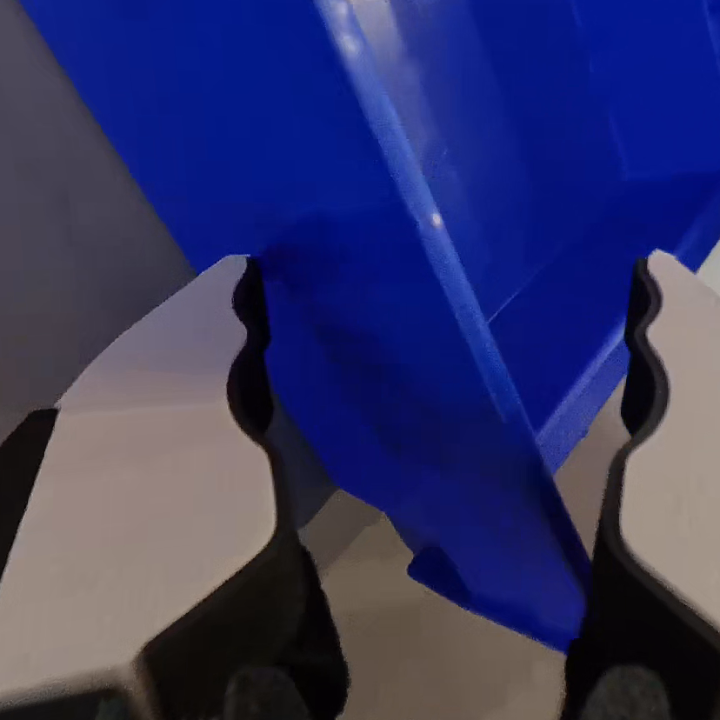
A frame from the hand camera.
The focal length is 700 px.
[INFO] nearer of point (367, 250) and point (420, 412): Point (367, 250).
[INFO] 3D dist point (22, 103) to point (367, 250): 87 mm.
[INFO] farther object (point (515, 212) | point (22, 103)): Point (515, 212).
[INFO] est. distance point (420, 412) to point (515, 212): 136 mm.
